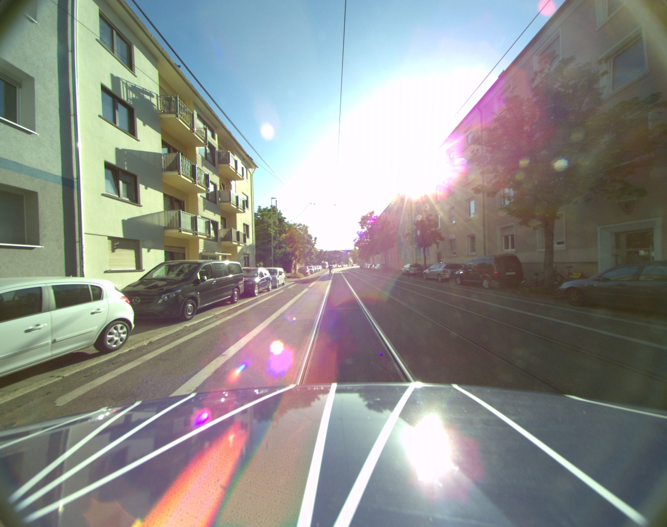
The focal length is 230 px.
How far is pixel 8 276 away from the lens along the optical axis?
5.76 m

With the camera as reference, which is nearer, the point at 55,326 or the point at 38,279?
the point at 55,326

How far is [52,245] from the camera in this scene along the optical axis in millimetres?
6669

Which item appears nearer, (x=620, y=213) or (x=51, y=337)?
(x=51, y=337)

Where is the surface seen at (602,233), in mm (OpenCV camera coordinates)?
(11746, -1448, 10278)

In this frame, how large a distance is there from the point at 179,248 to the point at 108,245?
472 centimetres

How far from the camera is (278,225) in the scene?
32087 mm

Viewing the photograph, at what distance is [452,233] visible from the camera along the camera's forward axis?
2361 centimetres

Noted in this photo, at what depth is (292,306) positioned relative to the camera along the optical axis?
9.92 metres

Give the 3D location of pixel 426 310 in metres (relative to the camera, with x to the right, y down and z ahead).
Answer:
(3.20, 1.54, 8.21)

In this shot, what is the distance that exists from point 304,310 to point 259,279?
18.1ft

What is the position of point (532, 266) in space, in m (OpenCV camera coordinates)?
(11.77, 0.03, 13.94)

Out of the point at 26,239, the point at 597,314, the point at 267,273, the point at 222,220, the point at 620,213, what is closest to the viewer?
the point at 26,239

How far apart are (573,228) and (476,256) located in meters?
8.09

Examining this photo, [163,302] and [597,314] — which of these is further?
[597,314]

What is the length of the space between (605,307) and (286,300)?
11428mm

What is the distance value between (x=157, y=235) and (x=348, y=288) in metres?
11.0

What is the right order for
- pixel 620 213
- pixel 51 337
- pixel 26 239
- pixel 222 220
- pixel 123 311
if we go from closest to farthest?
1. pixel 51 337
2. pixel 123 311
3. pixel 26 239
4. pixel 620 213
5. pixel 222 220

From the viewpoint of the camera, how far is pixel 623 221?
954 cm

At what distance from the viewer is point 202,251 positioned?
14351 millimetres

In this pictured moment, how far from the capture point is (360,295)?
12.4 m

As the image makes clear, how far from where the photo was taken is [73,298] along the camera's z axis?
4077 mm

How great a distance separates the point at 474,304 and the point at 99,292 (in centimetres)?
1098
